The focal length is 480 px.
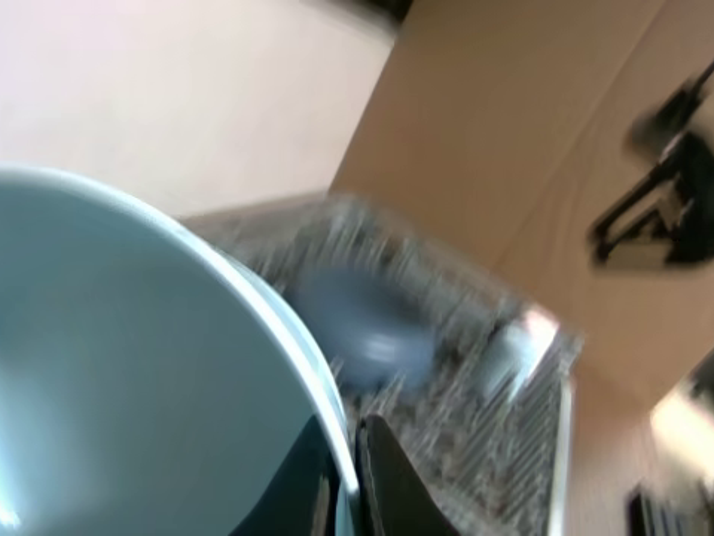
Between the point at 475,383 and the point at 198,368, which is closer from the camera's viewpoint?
the point at 198,368

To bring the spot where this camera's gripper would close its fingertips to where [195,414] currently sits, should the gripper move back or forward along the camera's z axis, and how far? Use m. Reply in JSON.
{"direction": "forward", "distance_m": 0.018}

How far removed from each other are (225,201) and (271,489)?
753 millimetres

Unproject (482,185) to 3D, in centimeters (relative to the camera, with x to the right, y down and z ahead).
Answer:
(25.2, -16.6, 97.7)

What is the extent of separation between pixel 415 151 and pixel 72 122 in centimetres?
68.5

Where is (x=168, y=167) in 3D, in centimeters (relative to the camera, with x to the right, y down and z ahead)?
(-24.6, -13.1, 62.5)

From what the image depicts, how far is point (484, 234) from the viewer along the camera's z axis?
1002 millimetres

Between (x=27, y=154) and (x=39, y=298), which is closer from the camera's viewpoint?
(x=39, y=298)

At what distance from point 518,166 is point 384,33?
0.36 meters

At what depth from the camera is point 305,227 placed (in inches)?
29.13

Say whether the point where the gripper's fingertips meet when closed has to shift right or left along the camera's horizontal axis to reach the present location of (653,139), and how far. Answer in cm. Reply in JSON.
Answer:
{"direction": "right", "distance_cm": 23.6}

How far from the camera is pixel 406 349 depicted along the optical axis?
1.738 ft

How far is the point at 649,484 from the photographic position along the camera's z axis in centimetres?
71.6

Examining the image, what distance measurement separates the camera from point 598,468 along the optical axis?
2.282 feet

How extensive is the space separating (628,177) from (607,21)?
268mm

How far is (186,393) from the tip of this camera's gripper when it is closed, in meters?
0.04

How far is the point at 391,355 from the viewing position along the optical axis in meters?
0.51

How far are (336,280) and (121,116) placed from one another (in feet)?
0.98

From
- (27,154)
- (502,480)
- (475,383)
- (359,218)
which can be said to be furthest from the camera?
(359,218)

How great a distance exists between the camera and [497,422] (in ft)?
2.08

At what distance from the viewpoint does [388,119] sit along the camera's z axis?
3.350 ft

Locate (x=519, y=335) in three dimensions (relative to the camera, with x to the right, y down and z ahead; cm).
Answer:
(21.1, 8.8, 62.9)

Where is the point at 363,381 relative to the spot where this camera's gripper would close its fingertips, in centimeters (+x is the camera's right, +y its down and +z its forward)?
(0.9, 8.3, 40.0)

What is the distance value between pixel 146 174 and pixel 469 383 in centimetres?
50.3

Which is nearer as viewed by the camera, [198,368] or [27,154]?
[198,368]

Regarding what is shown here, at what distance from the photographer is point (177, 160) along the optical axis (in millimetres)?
630

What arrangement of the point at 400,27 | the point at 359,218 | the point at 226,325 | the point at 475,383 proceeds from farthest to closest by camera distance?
the point at 400,27 > the point at 359,218 > the point at 475,383 > the point at 226,325
